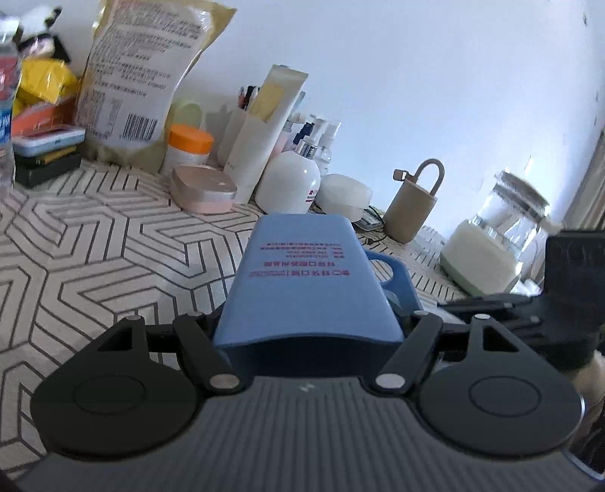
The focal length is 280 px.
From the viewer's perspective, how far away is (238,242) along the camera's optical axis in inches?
11.09

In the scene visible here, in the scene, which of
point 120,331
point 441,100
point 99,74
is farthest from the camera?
point 441,100

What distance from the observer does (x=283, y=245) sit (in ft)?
0.467

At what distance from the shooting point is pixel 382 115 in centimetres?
54.7

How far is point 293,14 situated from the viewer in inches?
14.66

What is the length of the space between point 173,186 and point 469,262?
484 mm

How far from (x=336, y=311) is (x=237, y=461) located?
0.233 ft

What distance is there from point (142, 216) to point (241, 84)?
0.964ft

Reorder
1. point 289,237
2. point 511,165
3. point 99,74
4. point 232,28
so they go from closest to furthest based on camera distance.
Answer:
point 289,237
point 99,74
point 232,28
point 511,165

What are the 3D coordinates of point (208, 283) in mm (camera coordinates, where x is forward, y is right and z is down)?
(212, -76, 38)

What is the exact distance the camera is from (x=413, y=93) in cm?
54.2

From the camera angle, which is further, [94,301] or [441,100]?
[441,100]

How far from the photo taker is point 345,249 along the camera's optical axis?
0.142 meters

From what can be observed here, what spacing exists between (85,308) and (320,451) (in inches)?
6.67

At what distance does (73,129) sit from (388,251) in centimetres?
49.7

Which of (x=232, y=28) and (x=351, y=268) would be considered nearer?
(x=351, y=268)

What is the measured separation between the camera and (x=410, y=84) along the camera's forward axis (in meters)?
0.527

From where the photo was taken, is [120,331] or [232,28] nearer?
[120,331]

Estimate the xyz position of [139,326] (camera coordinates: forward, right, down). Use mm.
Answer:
(83, -58, 32)

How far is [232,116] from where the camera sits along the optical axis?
414 mm

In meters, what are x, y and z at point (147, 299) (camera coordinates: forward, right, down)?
(0.169, -0.108, 0.044)

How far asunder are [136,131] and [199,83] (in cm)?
16.8

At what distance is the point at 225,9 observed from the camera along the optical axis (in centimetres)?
24.7
